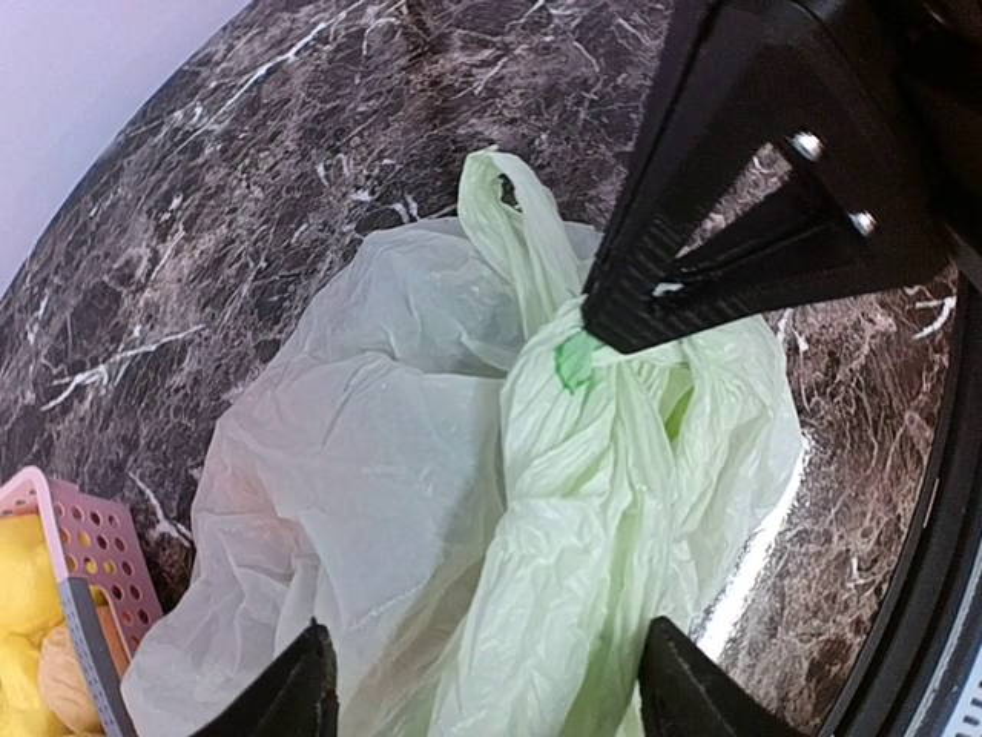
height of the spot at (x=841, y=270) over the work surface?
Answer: roughly 170 mm
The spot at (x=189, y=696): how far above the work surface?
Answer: roughly 98 mm
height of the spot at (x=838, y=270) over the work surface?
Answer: roughly 169 mm
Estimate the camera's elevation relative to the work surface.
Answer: roughly 251 mm
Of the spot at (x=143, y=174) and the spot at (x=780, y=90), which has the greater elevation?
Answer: the spot at (x=780, y=90)
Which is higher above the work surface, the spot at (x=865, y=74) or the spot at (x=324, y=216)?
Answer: the spot at (x=865, y=74)
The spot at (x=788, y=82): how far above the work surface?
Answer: roughly 204 mm
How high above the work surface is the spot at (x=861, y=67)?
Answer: roughly 209 mm
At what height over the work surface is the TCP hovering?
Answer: roughly 147 mm
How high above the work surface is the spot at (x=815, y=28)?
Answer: roughly 213 mm
